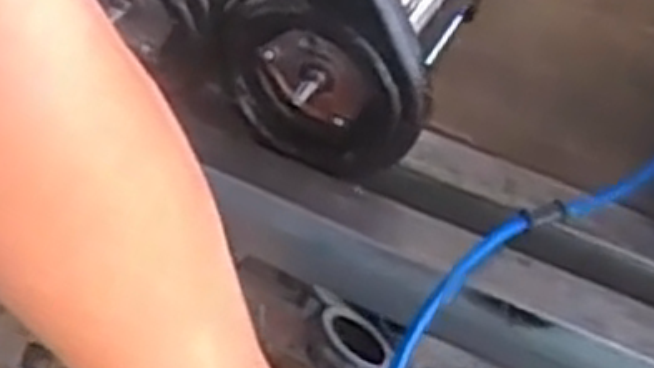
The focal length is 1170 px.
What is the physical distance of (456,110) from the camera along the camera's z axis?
0.729 m

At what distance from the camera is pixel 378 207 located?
0.657 m

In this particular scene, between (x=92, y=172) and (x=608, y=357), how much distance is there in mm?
392

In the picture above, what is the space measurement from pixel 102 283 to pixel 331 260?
34.5 cm

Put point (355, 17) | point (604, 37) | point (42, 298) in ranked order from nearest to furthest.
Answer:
point (42, 298) → point (355, 17) → point (604, 37)

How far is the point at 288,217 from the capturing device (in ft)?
2.158

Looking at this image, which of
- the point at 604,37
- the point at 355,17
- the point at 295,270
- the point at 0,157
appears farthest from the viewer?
the point at 604,37

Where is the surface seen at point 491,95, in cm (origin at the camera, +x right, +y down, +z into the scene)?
(10.2, -5.5, 74.5)

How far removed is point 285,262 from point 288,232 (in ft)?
0.075

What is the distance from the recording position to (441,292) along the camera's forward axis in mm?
618

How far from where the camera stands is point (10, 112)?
0.281 metres

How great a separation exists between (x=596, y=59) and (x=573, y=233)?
0.524 ft

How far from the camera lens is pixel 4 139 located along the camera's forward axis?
288mm

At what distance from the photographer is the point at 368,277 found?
2.141 ft

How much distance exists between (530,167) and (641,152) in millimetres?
62

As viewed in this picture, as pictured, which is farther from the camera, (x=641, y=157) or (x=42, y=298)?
(x=641, y=157)

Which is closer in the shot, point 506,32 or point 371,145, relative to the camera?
point 371,145

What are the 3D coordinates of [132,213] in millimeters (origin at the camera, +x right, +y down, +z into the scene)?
(-53, 8, 315)

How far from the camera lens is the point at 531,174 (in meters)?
0.691

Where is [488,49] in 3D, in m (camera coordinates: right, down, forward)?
(0.106, -0.090, 0.787)

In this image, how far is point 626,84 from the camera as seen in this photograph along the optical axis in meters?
0.745

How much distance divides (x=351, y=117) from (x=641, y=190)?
164 millimetres
